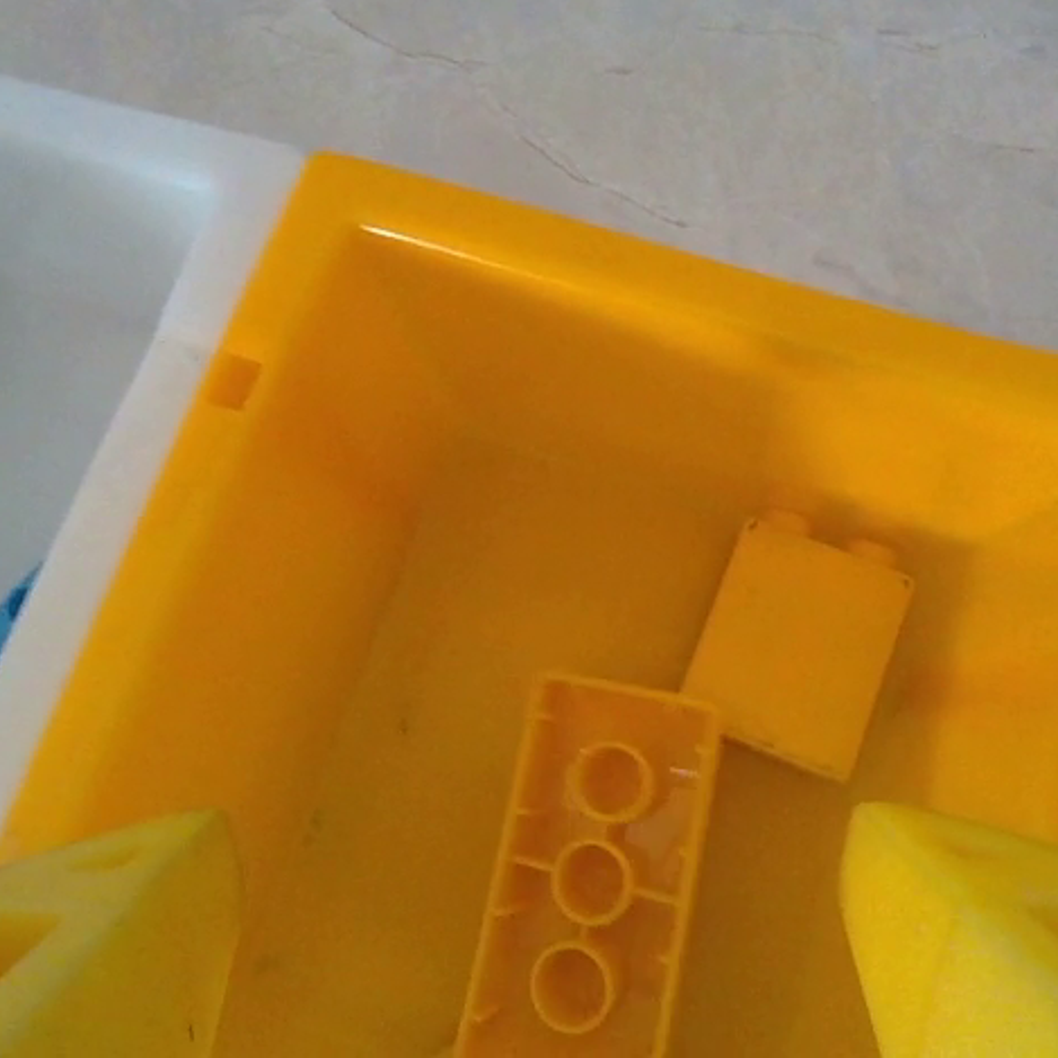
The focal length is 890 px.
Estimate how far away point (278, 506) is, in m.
0.120
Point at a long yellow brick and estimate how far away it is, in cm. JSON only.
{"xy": [592, 880], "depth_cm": 14.1}
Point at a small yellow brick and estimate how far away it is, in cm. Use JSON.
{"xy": [804, 639], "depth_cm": 15.4}
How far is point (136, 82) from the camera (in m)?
0.225
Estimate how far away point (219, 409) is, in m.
0.112
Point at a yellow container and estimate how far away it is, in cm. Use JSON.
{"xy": [289, 542], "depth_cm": 12.7}
